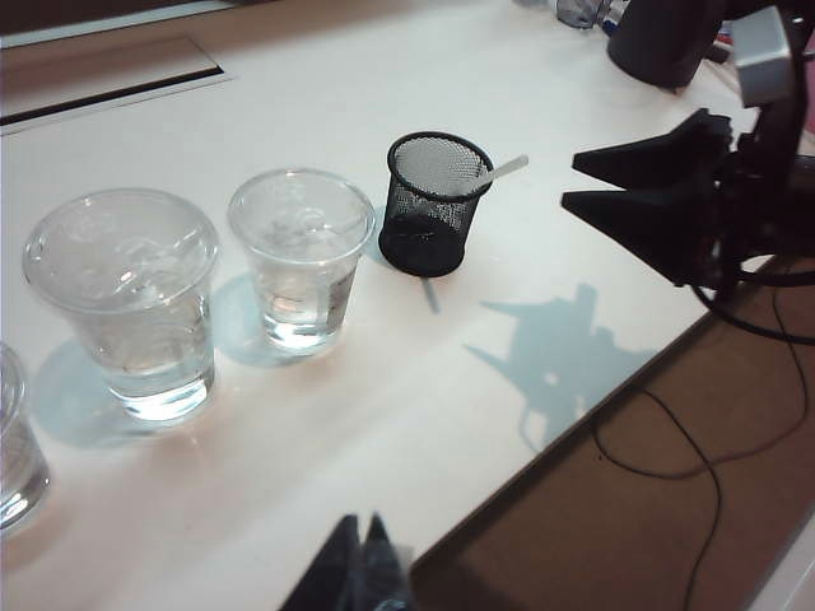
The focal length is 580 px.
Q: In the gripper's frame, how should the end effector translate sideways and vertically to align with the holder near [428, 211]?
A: 1.4 centimetres to the right, then 8.2 centimetres down.
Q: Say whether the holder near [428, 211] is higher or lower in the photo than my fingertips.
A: Higher.
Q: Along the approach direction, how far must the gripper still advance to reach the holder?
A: 38.9 centimetres.
